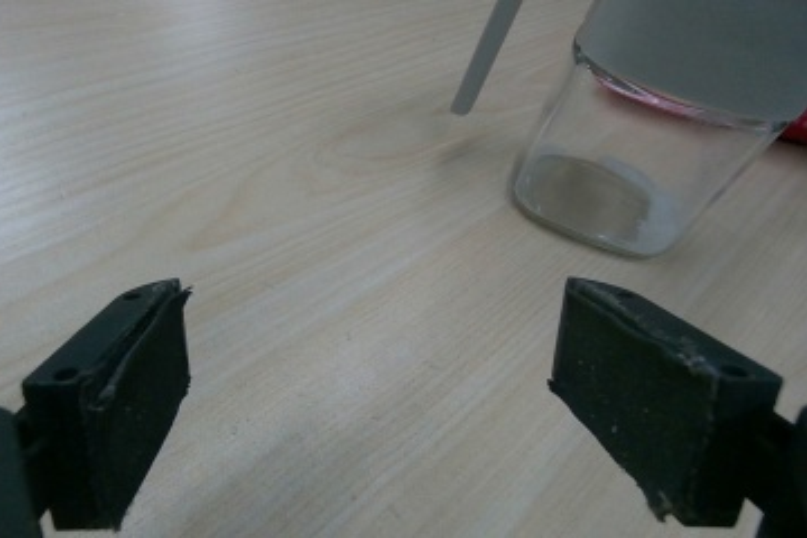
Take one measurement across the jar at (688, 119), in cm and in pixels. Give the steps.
True span ≈ 7.2 cm
Edges: (569, 64), (758, 152)
Apparent span = √((758 - 569)² + (152 - 64)²) = 208 px
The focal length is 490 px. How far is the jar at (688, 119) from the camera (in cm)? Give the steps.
Distance = focal length × true span / apparent span = 490 × 7.2 / 208 = 17.0 cm
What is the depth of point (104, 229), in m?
0.18
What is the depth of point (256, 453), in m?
0.13
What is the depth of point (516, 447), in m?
0.14
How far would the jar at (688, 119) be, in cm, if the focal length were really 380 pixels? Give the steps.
Distance = focal length × true span / apparent span = 380 × 7.2 / 208 = 13.2 cm
